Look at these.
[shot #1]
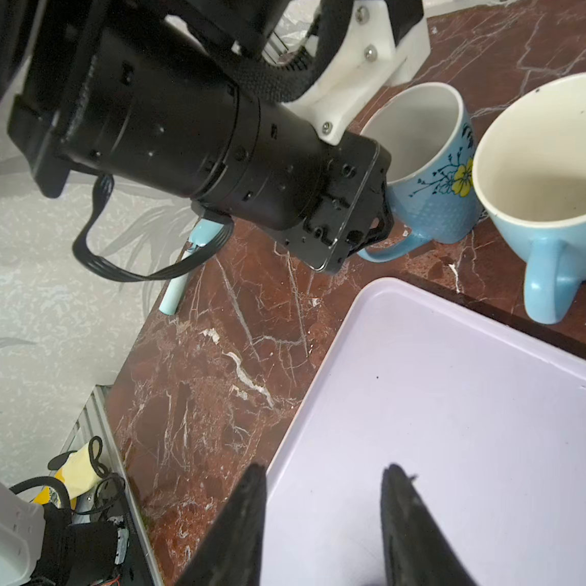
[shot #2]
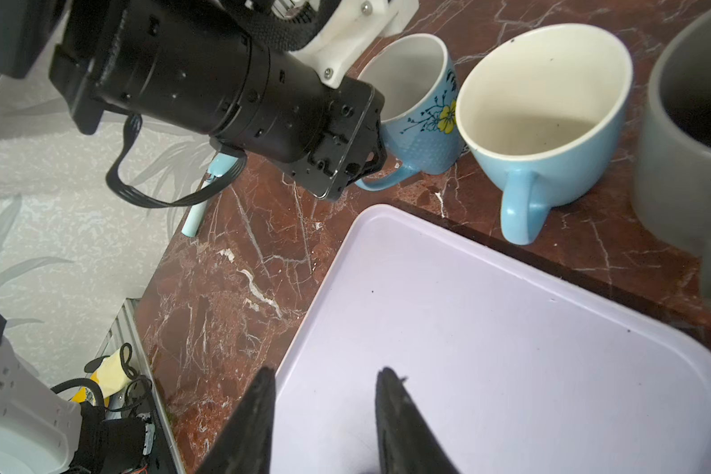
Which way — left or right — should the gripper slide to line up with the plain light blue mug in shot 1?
Right.

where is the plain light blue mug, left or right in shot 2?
Right.

